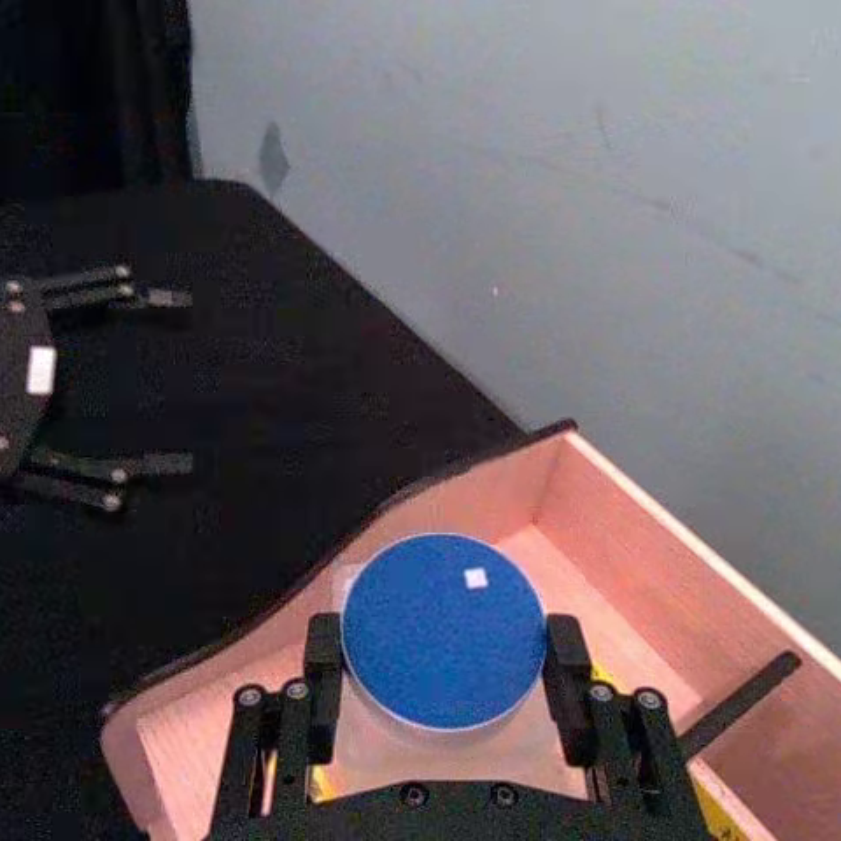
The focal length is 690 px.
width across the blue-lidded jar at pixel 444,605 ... 4.4 centimetres
